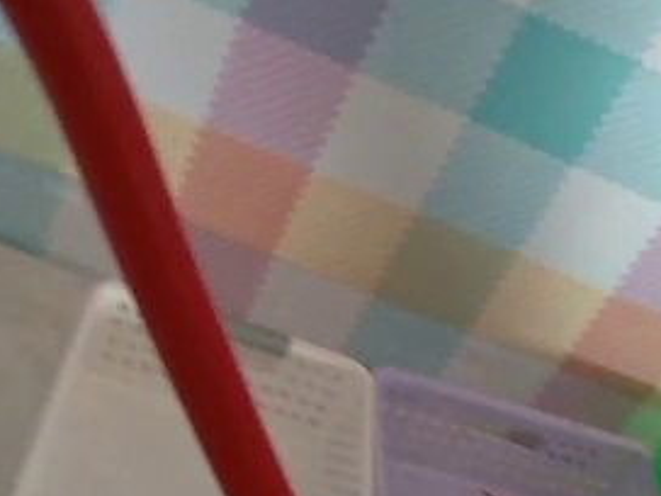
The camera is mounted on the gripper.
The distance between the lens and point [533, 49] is 0.667 metres.
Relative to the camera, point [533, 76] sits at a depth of 0.676 metres.
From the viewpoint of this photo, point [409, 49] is 0.675 metres away.
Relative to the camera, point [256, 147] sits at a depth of 0.727 metres.
